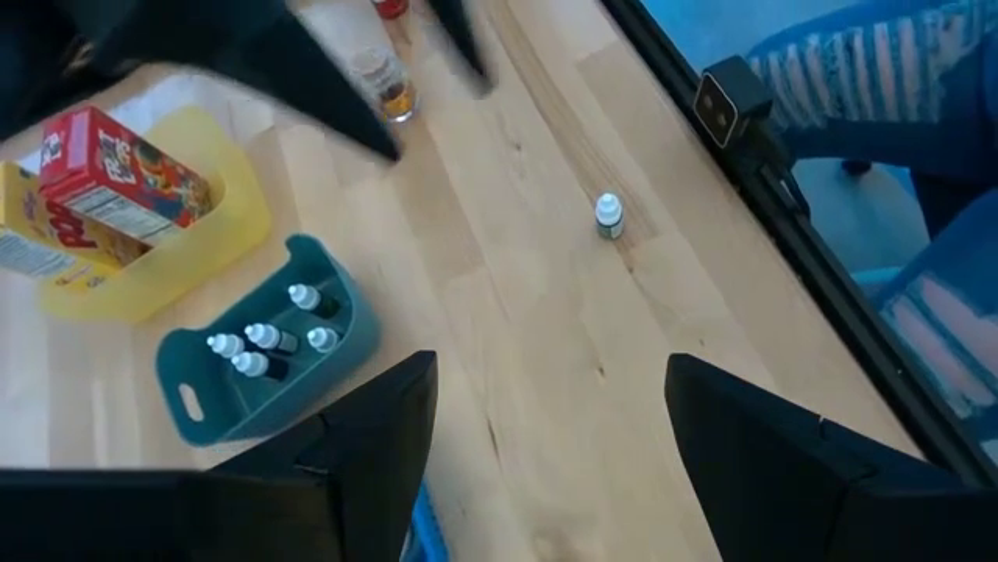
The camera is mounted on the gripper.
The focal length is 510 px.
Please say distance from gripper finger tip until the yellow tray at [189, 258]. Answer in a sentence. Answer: The distance from the fingertips to the yellow tray at [189, 258] is 42.0 cm.
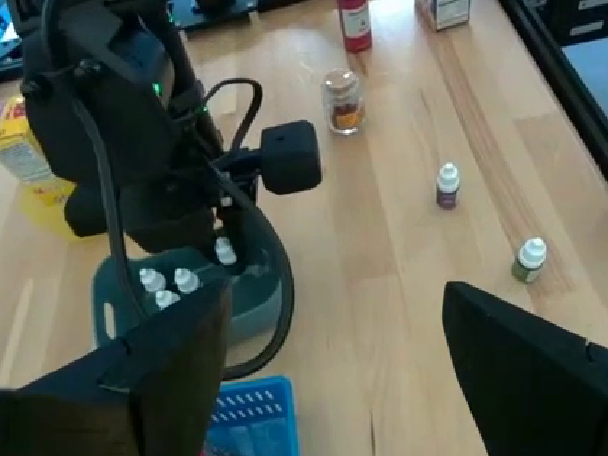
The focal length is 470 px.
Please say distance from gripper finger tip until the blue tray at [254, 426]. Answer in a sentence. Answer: The distance from the fingertips to the blue tray at [254, 426] is 28.2 cm.
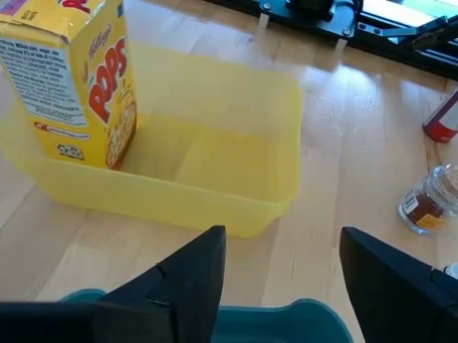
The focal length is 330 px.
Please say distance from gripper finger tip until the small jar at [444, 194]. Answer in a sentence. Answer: The distance from the fingertips to the small jar at [444, 194] is 19.9 cm.
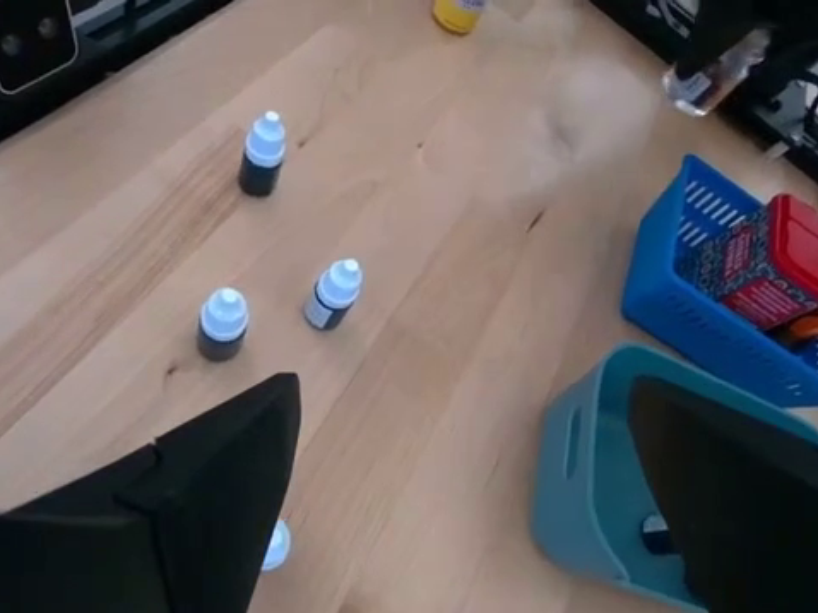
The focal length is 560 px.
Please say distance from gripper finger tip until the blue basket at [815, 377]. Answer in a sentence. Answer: The distance from the fingertips to the blue basket at [815, 377] is 28.3 cm.
